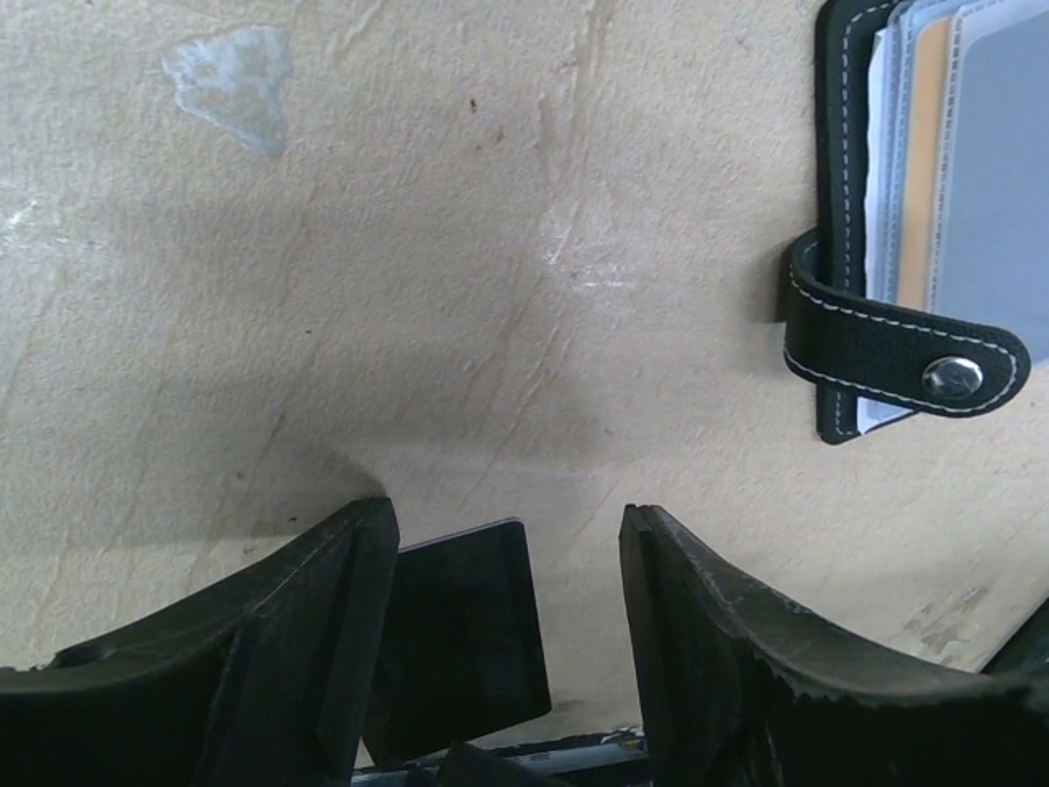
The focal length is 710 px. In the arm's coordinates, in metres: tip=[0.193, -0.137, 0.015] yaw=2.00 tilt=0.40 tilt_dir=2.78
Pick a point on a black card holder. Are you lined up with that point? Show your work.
Black card holder: pixel (935, 364)
Spot straight below the gripper: (494, 487)
Error right in the image ≈ 0.075 m
Error up in the image ≈ 0.037 m
Image right, in the arm's axes = (cos(yaw), sin(yaw)) = (cos(2.00), sin(2.00)) = (-0.416, 0.909)
Image up, in the arm's axes = (-sin(yaw), cos(yaw)) = (-0.909, -0.416)
Move = error right · image right + error up · image up = 0.075 · (-0.416, 0.909) + 0.037 · (-0.909, -0.416) = (-0.065, 0.053) m
New position = tip + move = (0.193, -0.137) + (-0.065, 0.053) = (0.128, -0.084) m
Distance to move = √((-0.065)² + 0.053²) = 0.084 m
Lined up (within 0.02 m)? 0.084 ≥ 0.02, so no
